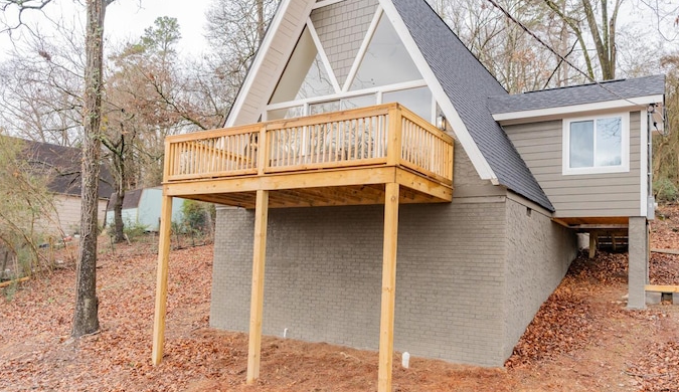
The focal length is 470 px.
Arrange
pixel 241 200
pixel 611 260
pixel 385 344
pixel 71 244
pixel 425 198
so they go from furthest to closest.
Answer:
pixel 71 244 > pixel 611 260 > pixel 241 200 > pixel 425 198 > pixel 385 344

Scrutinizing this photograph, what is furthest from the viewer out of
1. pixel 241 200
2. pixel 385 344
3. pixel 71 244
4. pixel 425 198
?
pixel 71 244

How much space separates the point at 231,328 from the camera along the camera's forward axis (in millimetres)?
9608

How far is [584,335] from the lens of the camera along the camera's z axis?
24.9 feet

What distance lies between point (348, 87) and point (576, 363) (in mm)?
5848

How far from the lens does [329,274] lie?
8.59m

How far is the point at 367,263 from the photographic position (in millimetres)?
8199

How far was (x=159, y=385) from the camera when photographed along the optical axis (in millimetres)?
7028

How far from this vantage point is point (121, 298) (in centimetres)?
1264

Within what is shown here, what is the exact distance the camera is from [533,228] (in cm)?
835

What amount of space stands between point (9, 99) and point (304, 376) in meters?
16.1

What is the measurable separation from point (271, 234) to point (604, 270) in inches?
344

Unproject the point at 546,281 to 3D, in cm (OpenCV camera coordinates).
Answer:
(429, 177, 948)

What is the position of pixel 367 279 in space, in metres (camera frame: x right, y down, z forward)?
(0.51, 1.44, 8.18)

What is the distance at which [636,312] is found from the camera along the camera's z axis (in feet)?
27.6

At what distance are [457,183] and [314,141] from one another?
2397 millimetres

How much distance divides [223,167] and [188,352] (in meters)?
3.27

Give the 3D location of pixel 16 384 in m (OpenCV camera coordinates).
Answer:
(-4.80, 2.82, 7.64)

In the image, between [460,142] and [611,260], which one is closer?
[460,142]

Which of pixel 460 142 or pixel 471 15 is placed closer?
pixel 460 142

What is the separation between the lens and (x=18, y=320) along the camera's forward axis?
1173cm

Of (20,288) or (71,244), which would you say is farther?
(71,244)

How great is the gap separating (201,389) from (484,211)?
15.6 ft
